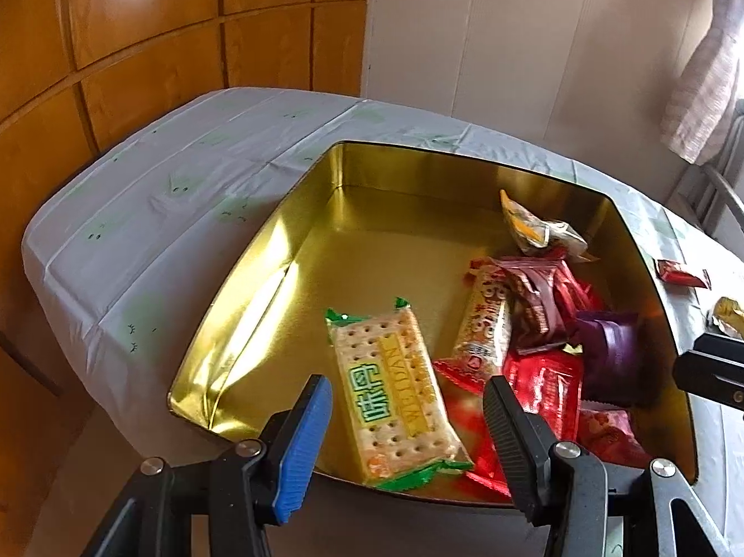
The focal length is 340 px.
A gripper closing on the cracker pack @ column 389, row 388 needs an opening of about 0.05 metres.
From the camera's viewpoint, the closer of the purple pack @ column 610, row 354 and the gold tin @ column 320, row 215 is the purple pack.
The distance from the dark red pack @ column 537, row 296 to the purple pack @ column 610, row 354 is 0.06 metres.
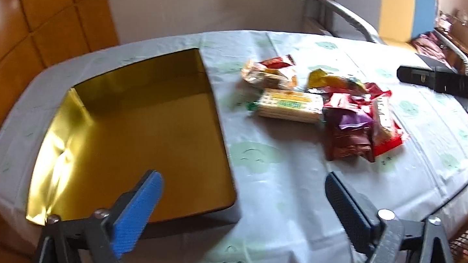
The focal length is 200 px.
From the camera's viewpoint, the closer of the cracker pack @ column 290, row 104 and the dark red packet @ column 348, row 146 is the dark red packet.
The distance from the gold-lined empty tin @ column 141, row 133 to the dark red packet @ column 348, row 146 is 0.28 metres.
